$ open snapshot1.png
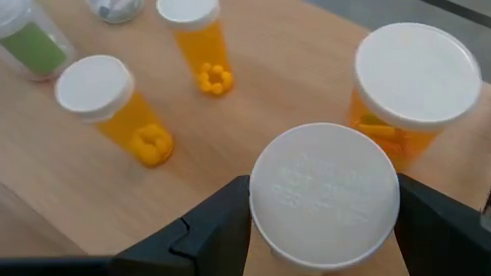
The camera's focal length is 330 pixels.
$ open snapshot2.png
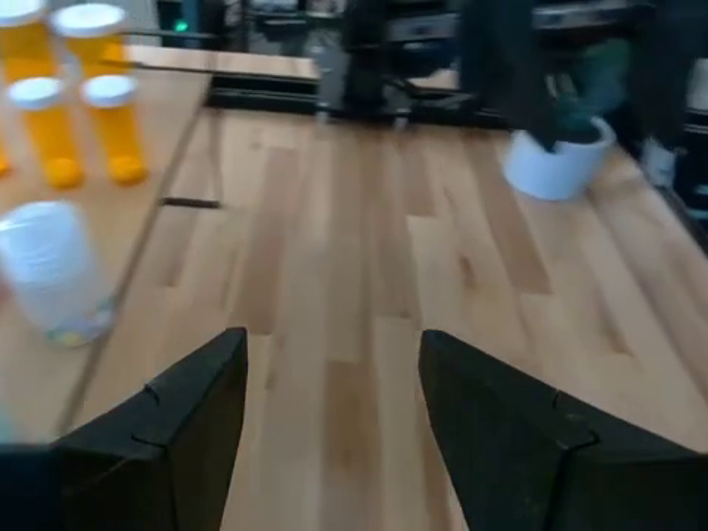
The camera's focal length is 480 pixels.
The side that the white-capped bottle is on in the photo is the left.
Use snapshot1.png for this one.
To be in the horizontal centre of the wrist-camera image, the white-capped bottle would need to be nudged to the left.
